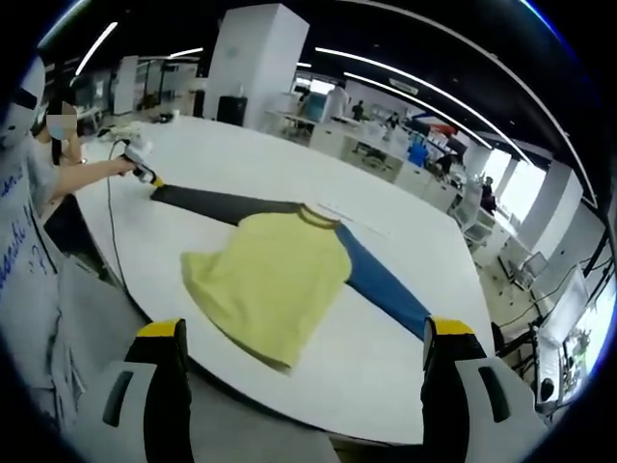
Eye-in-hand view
Compute the norm of the vector from the garment @ (275, 275) to the surface at (474, 293). 69.6 cm
What's the camera depth reading for the surface at (400, 273)? 51.4 cm
Depth check: is the surface at (474, 293) in front of the garment @ (275, 275) from the camera's point of view? Yes or no? no
Is the surface at (231, 246) nearer than 70 cm to the camera or not? Yes or no? yes
